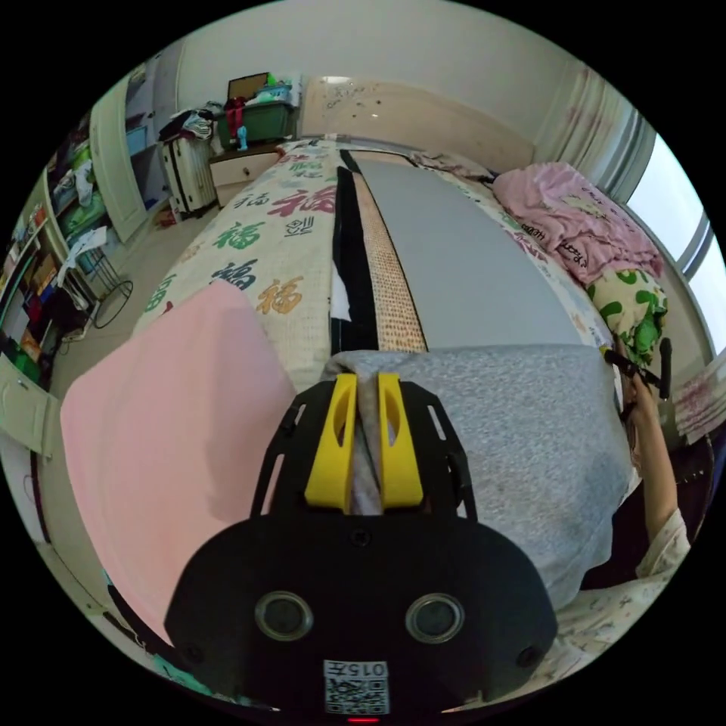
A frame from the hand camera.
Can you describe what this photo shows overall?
This is a fisheye view of a bedroom, seen from a gripper held over a bed. Fabric and a large flat gray surface lie on the bed, with open cabinets on the left and a curtained window on the right. A person's arm reaches in at the right side.

For this image, is the camera closer to the point at (216, 293) or not, when compared with the gray board at (461, 257)? (yes/no)
Yes.

Next, the distance between the point at (216, 293) and the bed at (295, 227). Roughly is fine. Reply in plain English.
About 30 cm apart.

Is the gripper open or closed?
The gripper's yellow jaws are slightly open, with a narrow gap between them.

Let me know the depth of the bed at (295, 227). Roughly is fine. Reply in plain English.
Around 39 cm.

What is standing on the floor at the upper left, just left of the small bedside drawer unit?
It is a light-colored suitcase with clothes piled on top.

